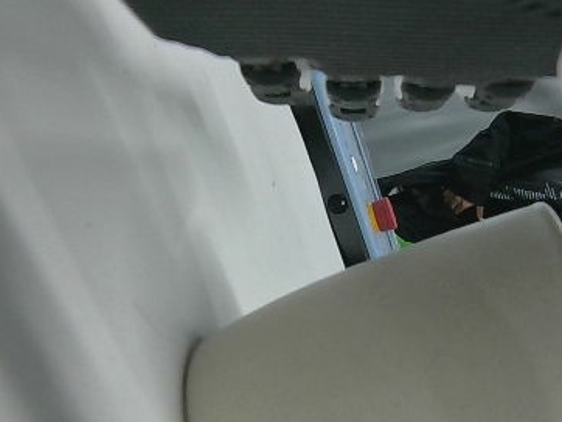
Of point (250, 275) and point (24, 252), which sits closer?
point (24, 252)

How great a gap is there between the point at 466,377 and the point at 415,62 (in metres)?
0.095

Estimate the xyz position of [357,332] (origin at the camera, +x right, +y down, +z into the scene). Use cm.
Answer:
(1.9, 3.0, 17.5)

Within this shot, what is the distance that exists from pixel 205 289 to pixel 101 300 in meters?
0.069

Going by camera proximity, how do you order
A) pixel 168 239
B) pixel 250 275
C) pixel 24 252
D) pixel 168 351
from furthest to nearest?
pixel 250 275 → pixel 168 239 → pixel 168 351 → pixel 24 252

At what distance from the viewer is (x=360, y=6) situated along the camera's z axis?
0.082m

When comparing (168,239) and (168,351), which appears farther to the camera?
(168,239)

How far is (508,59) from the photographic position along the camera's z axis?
85 millimetres

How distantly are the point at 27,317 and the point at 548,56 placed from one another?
10.5 cm

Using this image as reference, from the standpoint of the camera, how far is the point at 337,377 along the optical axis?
0.569 feet

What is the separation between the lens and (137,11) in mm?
89

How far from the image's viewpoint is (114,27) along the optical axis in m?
0.226

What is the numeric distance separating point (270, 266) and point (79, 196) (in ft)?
0.518

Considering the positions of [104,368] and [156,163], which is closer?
[104,368]

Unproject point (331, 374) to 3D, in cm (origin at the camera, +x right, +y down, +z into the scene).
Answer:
(1.2, 4.0, 17.4)

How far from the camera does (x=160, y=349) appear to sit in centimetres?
19.1

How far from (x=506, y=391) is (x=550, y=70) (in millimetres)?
94

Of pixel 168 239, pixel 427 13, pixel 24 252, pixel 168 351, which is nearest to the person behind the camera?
pixel 427 13

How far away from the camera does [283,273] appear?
33.9 centimetres

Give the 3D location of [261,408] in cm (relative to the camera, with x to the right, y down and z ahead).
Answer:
(-0.5, 5.0, 18.2)

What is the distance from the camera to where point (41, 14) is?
0.599 feet

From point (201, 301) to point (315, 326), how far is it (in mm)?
56

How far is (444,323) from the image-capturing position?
165 millimetres
